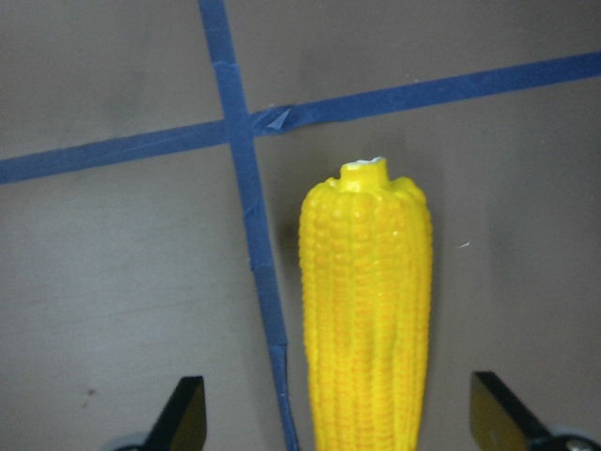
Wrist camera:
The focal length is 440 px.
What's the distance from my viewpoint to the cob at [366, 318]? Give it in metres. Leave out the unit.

0.157

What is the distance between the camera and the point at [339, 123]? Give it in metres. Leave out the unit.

0.184

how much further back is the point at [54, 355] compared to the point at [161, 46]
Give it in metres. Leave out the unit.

0.031

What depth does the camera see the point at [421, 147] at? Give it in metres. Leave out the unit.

0.188

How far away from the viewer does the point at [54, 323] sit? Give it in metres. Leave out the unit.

0.200

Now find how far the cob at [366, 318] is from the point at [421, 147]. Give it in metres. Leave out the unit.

0.079

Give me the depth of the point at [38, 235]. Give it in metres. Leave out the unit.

0.190

